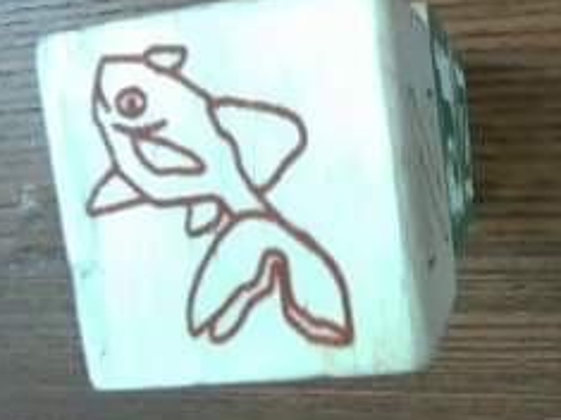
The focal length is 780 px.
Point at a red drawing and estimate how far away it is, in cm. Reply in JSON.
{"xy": [168, 125], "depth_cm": 6.3}
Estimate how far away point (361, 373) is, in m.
0.062
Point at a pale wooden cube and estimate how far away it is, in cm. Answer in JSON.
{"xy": [259, 139], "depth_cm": 6.2}
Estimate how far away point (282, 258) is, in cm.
6.3
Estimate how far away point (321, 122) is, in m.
0.060
